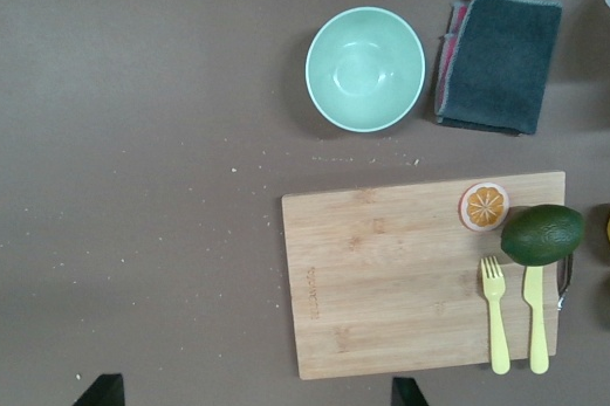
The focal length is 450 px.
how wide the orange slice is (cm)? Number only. 5.7
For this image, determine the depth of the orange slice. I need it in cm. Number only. 52.4
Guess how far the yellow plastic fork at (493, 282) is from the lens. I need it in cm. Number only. 53.7
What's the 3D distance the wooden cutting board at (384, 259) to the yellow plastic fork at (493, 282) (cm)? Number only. 13.2
